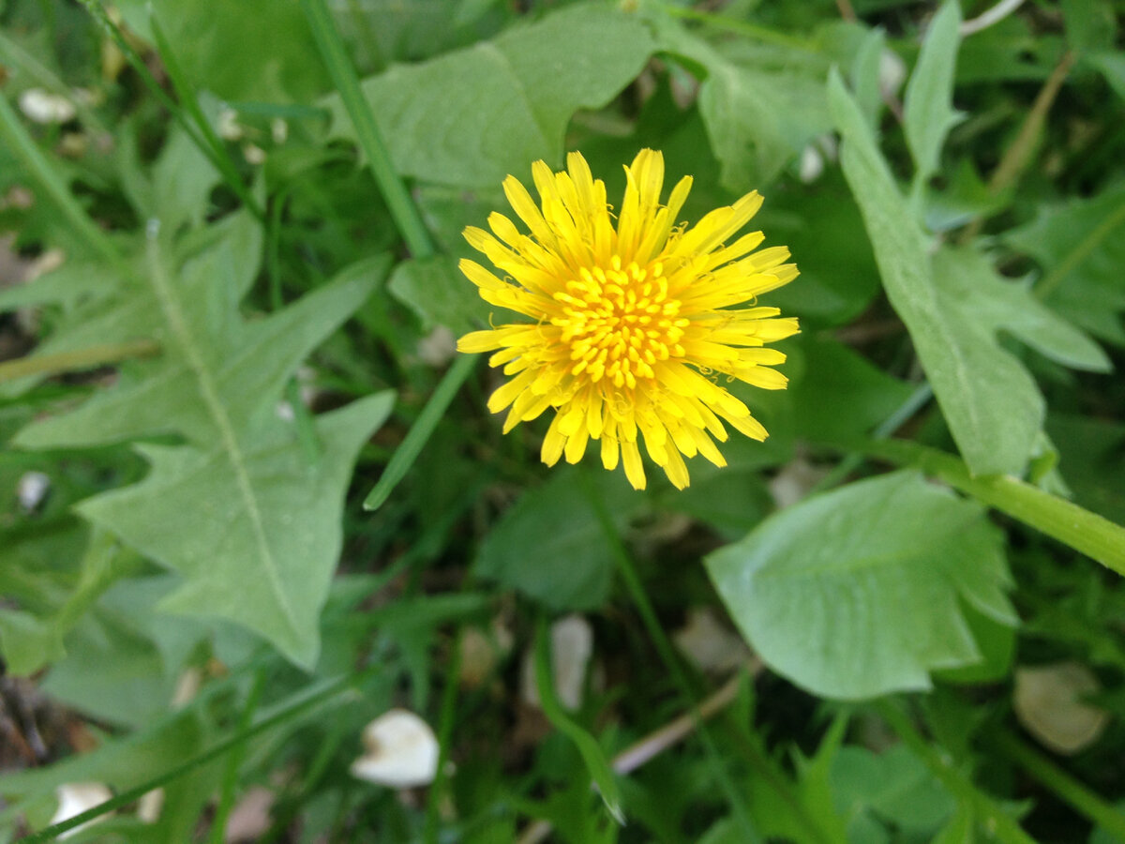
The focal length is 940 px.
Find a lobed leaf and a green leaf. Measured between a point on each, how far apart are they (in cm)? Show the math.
Lobed leaf: at (866, 585), depth: about 12.5 cm
Green leaf: at (227, 438), depth: about 13.0 cm
Offset across the image: about 8.9 cm
Depth offset = 13.0 - 12.5 = 0.5 cm
Total distance = sqrt(offset across the image^2 + depth offset^2) = sqrt(8.9^2 + 0.5^2) = 8.9 cm
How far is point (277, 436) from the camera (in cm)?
13.0
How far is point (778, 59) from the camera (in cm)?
13.5
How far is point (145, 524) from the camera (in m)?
0.121
